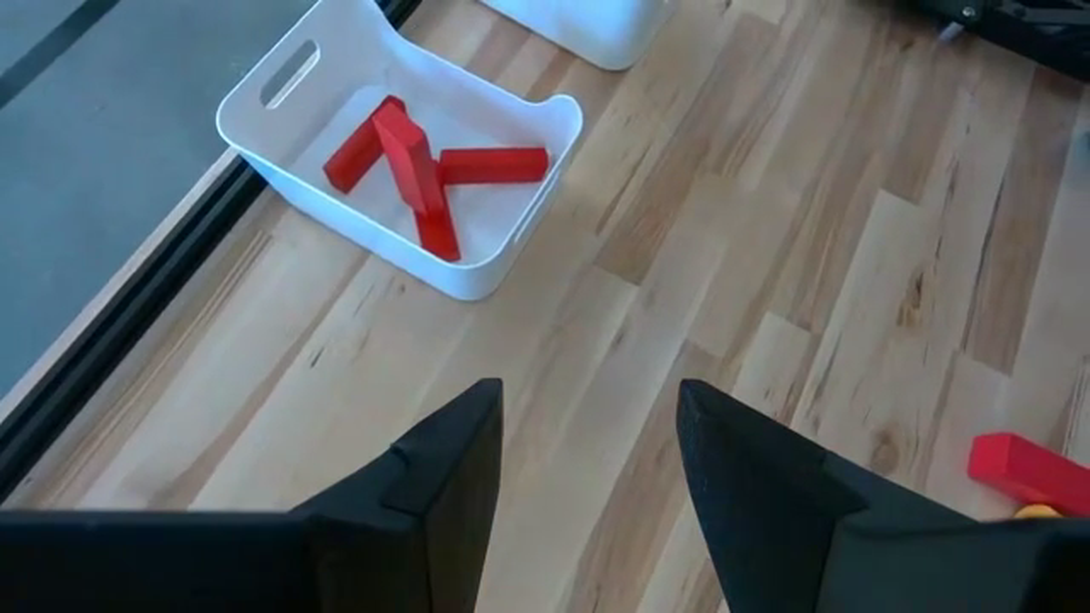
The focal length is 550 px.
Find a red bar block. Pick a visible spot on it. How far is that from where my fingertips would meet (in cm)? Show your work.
Where the fingertips would meet: at (599, 408), depth ≈ 11.0 cm
Red bar block: at (1015, 467), depth ≈ 34.2 cm
Forward = object depth - fingertip depth = 34.2 - 11.0 = 23.2 cm
Right of the fingertips ≈ 28.3 cm
Down from the fingertips ≈ 7.9 cm
Distance = sqrt(forward^2 + right^2 + down^2) = sqrt(23.2^2 + 28.3^2 + 7.9^2) = 37.4 cm
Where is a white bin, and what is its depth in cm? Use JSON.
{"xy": [343, 62], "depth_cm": 39.9}
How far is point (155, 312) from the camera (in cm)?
36.6
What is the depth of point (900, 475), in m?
0.365
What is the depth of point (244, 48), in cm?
151.0
